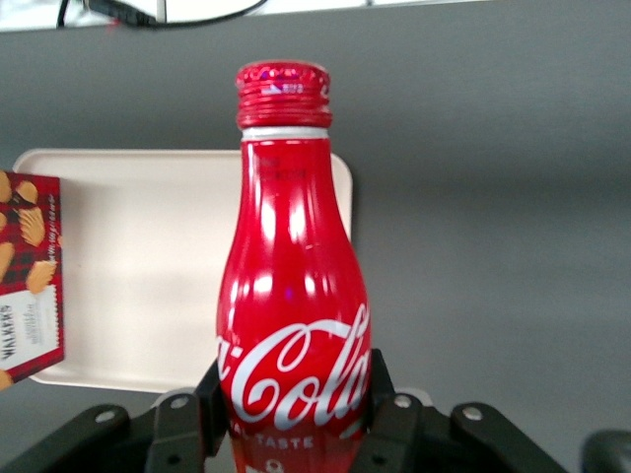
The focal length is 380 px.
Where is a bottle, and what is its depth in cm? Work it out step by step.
Location: (294, 312)
Endpoints: (226, 267), (358, 267)
Size in pixels = 358 - 226 = 132 px
True size ≈ 3.8 cm
Distance from the camera = focal length × true size / size in pixels = 380 × 3.8 / 132 = 10.9 cm
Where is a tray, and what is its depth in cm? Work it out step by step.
Location: (150, 216)
Endpoints: (125, 389), (127, 151)
Size in pixels = √((127 - 125)² + (389 - 151)²) = 238 px
True size ≈ 27.1 cm
Distance from the camera = focal length × true size / size in pixels = 380 × 27.1 / 238 = 43.3 cm
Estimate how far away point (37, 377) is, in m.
0.443
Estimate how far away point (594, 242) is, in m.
0.374
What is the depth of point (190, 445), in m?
0.084
